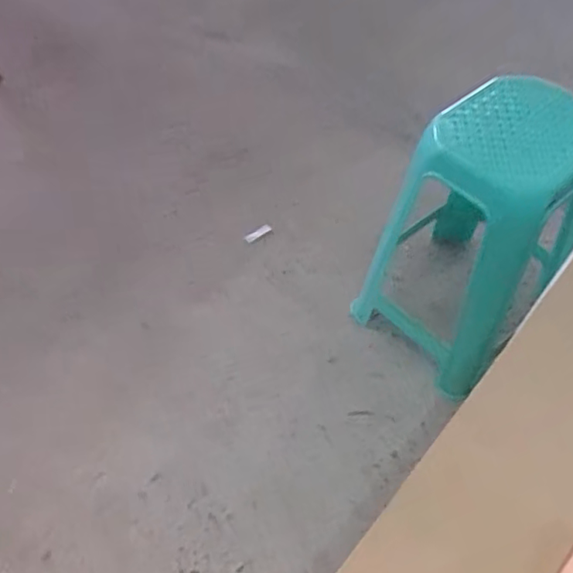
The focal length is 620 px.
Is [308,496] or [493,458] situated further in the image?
[308,496]

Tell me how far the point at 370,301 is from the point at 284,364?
9.45 inches

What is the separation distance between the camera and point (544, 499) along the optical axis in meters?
0.442

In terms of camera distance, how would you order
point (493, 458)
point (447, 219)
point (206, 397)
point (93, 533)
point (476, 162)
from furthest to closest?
1. point (447, 219)
2. point (206, 397)
3. point (93, 533)
4. point (476, 162)
5. point (493, 458)

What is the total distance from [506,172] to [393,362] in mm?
514

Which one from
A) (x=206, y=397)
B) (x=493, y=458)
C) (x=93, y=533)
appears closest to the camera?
(x=493, y=458)

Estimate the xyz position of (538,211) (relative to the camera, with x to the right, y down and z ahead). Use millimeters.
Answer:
(418, -124, 1016)

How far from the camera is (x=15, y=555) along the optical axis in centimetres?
118.3

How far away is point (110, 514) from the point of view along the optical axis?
120.7 cm

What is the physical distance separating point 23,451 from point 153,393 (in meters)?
0.278

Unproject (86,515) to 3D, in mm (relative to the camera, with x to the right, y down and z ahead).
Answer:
(-390, 447, 1210)

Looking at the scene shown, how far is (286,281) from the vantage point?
150.0 centimetres

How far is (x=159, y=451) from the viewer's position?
49.17 inches

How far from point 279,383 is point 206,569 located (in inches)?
15.70

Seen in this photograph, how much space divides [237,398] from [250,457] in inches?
5.27

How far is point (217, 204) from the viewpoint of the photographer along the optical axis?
153.7 centimetres

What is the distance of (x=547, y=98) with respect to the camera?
102.6 centimetres

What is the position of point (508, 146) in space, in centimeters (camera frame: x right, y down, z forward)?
(36.4, -22.9, 100.8)

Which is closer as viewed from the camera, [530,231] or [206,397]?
[530,231]

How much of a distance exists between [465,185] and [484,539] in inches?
27.91

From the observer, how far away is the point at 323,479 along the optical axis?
123.9 cm

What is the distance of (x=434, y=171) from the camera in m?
1.035
